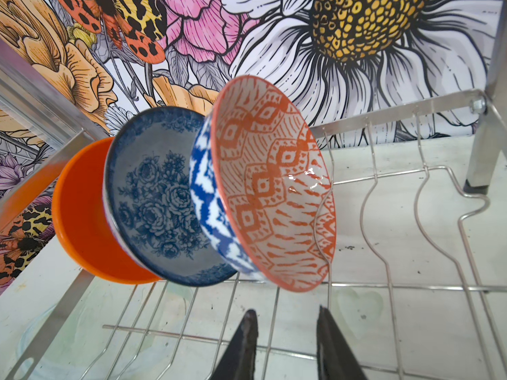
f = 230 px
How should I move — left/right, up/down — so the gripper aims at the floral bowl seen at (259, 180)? 1.6 cm left and 2.4 cm up
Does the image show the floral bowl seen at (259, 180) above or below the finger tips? above
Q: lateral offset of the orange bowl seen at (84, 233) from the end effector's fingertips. 12.9 cm left
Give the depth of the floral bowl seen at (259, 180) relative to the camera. about 15.4 cm
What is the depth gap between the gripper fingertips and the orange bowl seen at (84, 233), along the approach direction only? about 5.9 cm
